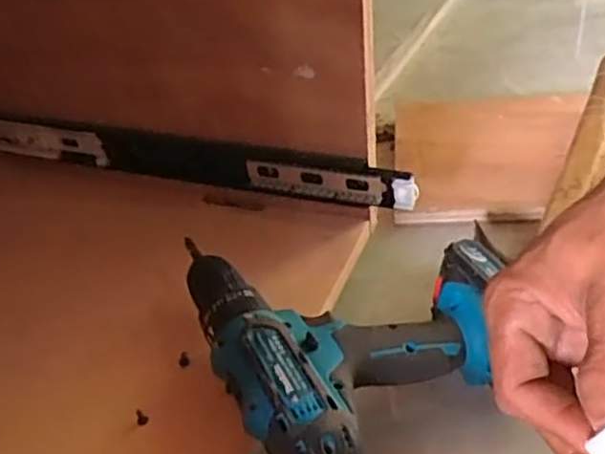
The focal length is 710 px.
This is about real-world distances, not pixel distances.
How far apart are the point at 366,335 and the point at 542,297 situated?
0.203 metres

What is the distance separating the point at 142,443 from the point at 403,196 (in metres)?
0.268

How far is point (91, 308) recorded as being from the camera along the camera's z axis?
55.1 centimetres

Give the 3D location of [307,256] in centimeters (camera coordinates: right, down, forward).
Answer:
(0.4, 2.4, 57.3)

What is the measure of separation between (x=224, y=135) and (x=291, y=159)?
0.212ft

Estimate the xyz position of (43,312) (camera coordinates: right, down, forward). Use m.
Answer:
(-0.199, 0.066, 0.556)

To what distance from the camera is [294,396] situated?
40.1 centimetres

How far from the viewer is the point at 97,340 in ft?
1.714

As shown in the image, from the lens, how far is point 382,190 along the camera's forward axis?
0.567 meters

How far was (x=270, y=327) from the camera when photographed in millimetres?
446

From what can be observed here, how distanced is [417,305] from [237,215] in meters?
0.177

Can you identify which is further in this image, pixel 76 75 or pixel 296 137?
pixel 76 75

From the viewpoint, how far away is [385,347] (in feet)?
1.486

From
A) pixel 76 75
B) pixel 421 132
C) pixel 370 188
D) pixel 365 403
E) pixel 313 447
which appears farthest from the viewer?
pixel 421 132

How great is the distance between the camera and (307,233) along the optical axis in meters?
0.601

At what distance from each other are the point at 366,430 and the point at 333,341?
81 mm

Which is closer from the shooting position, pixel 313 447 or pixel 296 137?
pixel 313 447

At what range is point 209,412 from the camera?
0.468 m

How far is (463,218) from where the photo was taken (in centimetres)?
64.4

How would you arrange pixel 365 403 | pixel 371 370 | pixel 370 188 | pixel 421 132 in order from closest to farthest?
pixel 371 370, pixel 365 403, pixel 370 188, pixel 421 132

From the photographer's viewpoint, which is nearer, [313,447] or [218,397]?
[313,447]

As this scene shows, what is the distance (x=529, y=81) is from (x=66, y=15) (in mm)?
533

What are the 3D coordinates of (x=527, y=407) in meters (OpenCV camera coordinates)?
(0.086, 0.069, 0.261)
